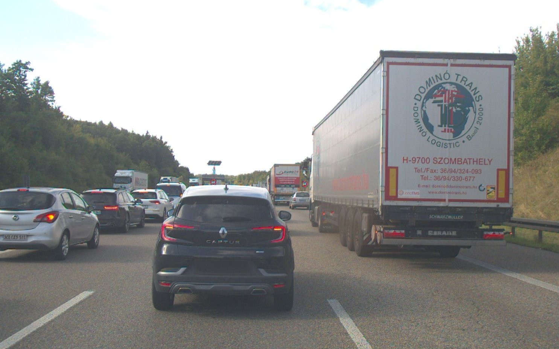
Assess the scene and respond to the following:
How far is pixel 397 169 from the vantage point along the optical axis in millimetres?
11323

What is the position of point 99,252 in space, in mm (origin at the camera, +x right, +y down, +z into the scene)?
(-4353, 1796, 14626)

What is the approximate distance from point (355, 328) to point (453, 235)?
548 cm

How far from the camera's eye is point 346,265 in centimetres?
1259

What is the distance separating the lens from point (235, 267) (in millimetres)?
7087

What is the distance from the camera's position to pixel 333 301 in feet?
27.7

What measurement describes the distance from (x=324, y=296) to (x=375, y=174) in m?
3.39

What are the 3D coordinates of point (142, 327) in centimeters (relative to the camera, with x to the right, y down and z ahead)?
(-155, 165, 681)

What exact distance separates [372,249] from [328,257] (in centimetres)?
105

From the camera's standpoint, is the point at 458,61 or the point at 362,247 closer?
the point at 458,61

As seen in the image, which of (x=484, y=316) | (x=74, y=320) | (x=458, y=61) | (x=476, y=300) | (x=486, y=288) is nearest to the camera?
(x=74, y=320)

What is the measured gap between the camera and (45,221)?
12.3 meters

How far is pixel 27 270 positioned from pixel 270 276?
6282 mm

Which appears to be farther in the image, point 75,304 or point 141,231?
point 141,231

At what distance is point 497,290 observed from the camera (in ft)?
31.2

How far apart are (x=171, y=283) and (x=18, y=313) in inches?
77.3

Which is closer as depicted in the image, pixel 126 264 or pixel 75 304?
pixel 75 304

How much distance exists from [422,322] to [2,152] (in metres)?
72.0

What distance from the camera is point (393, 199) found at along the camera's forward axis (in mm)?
11322

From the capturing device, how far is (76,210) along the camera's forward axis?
44.9 feet

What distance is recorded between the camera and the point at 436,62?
1146 centimetres

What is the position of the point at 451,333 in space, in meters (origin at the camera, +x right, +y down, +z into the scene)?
(1.88, 1.67, 6.64)

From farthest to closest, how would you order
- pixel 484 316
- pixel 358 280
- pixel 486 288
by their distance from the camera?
pixel 358 280, pixel 486 288, pixel 484 316
